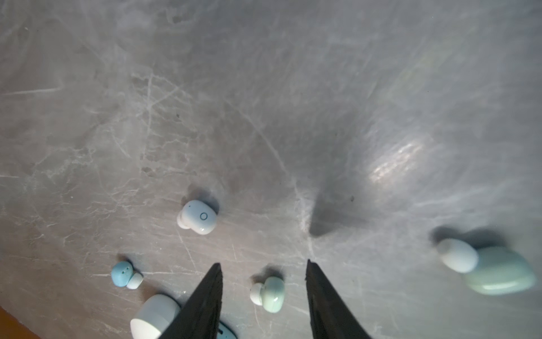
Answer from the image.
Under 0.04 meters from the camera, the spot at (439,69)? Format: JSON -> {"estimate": false}
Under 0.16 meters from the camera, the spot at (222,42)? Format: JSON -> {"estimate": true}
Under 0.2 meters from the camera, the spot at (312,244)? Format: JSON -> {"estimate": true}
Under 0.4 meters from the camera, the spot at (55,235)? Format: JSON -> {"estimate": true}
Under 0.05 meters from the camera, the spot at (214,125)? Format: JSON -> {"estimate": false}
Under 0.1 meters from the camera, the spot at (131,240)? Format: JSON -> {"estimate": false}
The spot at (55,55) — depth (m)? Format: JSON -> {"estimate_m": 0.109}
